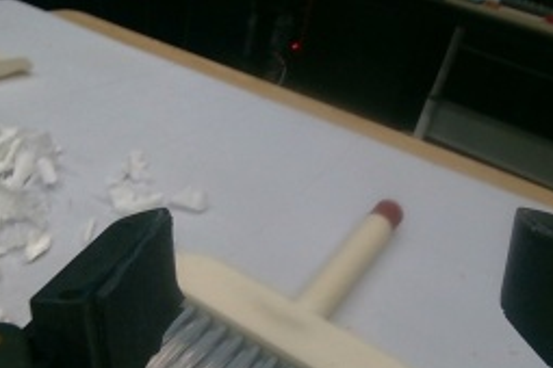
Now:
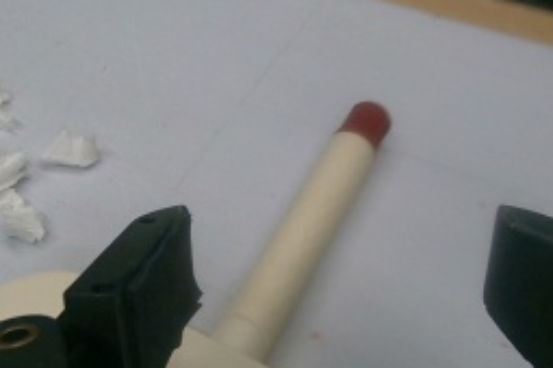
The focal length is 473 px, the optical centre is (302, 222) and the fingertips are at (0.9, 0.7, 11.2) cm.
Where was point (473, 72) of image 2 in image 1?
[459, 199]
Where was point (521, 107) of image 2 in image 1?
[492, 224]
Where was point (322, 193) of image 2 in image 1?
[357, 246]
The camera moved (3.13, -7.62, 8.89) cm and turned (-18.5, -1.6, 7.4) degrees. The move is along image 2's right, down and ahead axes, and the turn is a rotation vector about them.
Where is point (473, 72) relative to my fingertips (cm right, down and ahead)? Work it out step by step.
In image 1: (459, 199)
Lens distortion: small
With the camera's turn undone = (459, 199) rotated by (18.5, 1.6, -7.4) degrees = (472, 13)
Parallax in y = 13 - 72 = -59 px
Pixels from centre = 13 - 222 = -209 px
Depth = (focal length · move down - pixels from centre · move ahead) / parallax = (473 · (-7.62) - (-209) · 8.89) / (-59) = (-3604.26 - (-1858.01)) / (-59) = -1746.25 / (-59) = 29.6 cm
Right of the camera = (x - centre x) · depth / focal length = (473 - 302) · 29.6 / 473 = 10.7 cm
Down from the camera = (y - centre y) · depth / focal length = (72 - 222) · 29.6 / 473 = -9.4 cm
Offset = (right, down, depth) - fingertips = (10.7, -9.4, 29.6) - (0.9, 0.7, 11.2) = (9.8, -10.1, 18.4) cm
Would the fingertips close on that exact spot? no
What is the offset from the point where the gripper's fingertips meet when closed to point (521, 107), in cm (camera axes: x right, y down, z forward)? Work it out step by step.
In image 1: (492, 224)
Lens distortion: small
With the camera's turn undone = (492, 224) rotated by (18.5, 1.6, -7.4) degrees = (508, 37)
Parallax in y = 37 - 107 = -70 px
Pixels from centre = 37 - 222 = -185 px
Depth = (focal length · move down - pixels from centre · move ahead) / parallax = (473 · (-7.62) - (-185) · 8.89) / (-70) = (-3604.26 - (-1644.65)) / (-70) = -1959.61 / (-70) = 28.0 cm
Right of the camera = (x - centre x) · depth / focal length = (521 - 302) · 28.0 / 473 = 13.0 cm
Down from the camera = (y - centre y) · depth / focal length = (107 - 222) · 28.0 / 473 = -6.8 cm
Offset = (right, down, depth) - fingertips = (13.0, -6.8, 28.0) - (0.9, 0.7, 11.2) = (12.1, -7.5, 16.8) cm
Would the fingertips close on that exact spot? no
